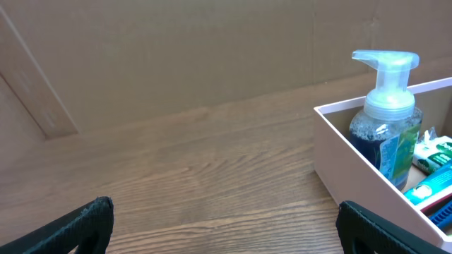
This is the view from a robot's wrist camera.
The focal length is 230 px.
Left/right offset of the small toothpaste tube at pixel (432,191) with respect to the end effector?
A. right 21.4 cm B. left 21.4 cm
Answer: A
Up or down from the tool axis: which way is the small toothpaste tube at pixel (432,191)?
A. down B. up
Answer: A
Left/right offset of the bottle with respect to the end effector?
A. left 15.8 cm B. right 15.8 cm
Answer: B
